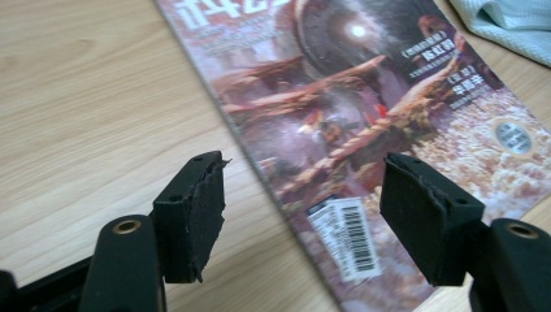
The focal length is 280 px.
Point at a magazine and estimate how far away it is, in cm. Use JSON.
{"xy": [347, 81], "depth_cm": 19.7}
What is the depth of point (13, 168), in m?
0.141
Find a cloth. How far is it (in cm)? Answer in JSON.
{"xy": [511, 22], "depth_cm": 24.7}
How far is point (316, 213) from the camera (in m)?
0.152
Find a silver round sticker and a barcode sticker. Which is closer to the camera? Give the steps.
Silver round sticker: pixel (511, 134), depth ≈ 18.9 cm
Barcode sticker: pixel (337, 217), depth ≈ 15.3 cm
Comparison: 15.3 < 18.9
Closer to the camera: barcode sticker
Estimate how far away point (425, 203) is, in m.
0.074
